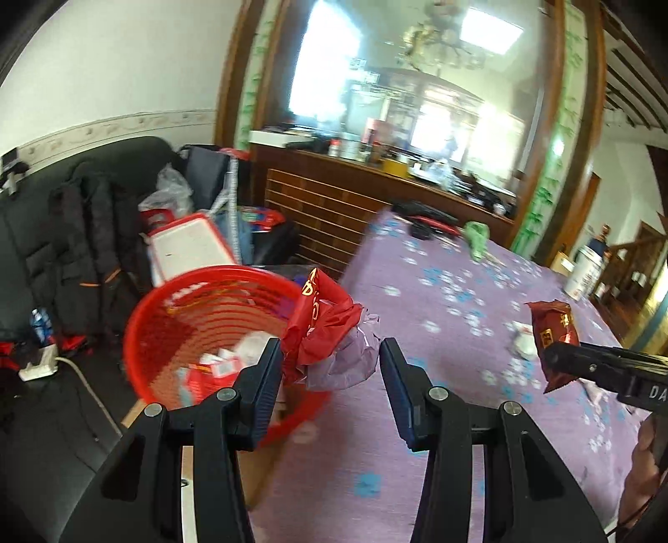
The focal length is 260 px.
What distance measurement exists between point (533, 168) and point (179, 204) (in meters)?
1.38

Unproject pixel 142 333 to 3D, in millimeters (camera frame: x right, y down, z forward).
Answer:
(-181, 52, 191)

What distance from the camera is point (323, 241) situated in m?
1.13

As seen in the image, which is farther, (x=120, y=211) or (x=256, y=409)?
(x=120, y=211)

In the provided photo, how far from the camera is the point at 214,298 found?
29.1cm

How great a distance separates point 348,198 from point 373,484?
0.96 metres

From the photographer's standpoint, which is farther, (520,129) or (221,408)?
(520,129)

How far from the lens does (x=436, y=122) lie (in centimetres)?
90.2

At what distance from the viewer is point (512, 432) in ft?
0.17

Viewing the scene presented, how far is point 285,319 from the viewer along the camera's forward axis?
1.020ft

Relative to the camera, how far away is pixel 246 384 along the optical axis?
0.271 ft

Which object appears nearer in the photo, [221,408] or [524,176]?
[221,408]

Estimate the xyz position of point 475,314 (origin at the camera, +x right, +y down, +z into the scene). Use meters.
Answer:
(0.245, 0.063, 0.389)

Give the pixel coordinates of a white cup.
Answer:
[587, 267]

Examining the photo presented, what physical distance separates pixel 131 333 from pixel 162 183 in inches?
33.36

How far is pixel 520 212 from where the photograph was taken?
81.7 centimetres

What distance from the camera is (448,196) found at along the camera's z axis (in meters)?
0.85

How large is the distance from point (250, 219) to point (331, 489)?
975 millimetres
